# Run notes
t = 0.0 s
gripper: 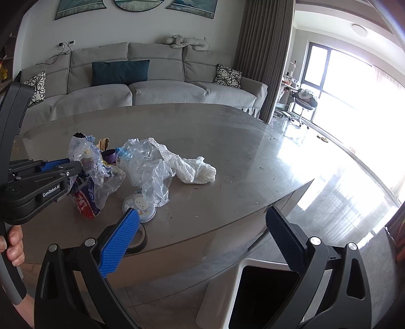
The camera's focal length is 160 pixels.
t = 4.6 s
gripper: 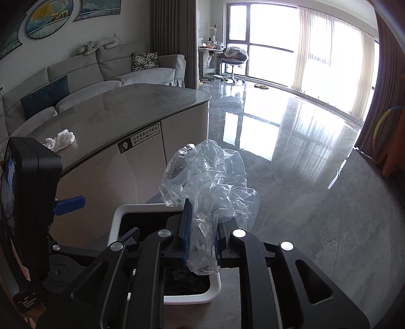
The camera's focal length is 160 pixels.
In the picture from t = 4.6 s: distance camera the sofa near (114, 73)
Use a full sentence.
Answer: Looking through the camera, the sofa near (114, 73) is about 153.3 cm away.
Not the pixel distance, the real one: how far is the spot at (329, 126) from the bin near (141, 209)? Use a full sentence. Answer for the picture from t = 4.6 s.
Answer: As the crow flies, the spot at (329, 126) to the bin near (141, 209) is 224.4 cm.
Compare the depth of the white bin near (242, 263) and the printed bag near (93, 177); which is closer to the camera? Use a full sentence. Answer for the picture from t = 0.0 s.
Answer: The white bin near (242, 263) and the printed bag near (93, 177) differ in depth, and the closer of them is the printed bag.
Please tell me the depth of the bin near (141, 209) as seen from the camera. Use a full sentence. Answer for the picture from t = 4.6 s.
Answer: The camera is separated from the bin near (141, 209) by 29.9 cm.
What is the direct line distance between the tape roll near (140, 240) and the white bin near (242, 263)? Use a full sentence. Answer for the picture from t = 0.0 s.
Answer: A straight line from the tape roll near (140, 240) to the white bin near (242, 263) would be 24.0 cm long.
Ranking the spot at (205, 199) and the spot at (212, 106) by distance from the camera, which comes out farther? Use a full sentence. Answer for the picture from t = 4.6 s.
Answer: Given the spot at (205, 199) and the spot at (212, 106), the farther one from the lens is the spot at (212, 106).
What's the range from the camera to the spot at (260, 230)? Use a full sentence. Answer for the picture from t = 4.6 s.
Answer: The distance between the lens and the spot at (260, 230) is 54.6 cm.
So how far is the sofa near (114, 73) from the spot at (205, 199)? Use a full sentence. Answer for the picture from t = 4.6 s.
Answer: The sofa near (114, 73) and the spot at (205, 199) sit about 221.4 cm from each other.
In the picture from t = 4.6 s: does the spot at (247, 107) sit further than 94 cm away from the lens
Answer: yes
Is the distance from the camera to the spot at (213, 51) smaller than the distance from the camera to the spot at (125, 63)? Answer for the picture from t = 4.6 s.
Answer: no
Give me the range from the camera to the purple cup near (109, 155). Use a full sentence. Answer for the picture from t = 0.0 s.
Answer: The purple cup near (109, 155) is at a depth of 29.1 cm.
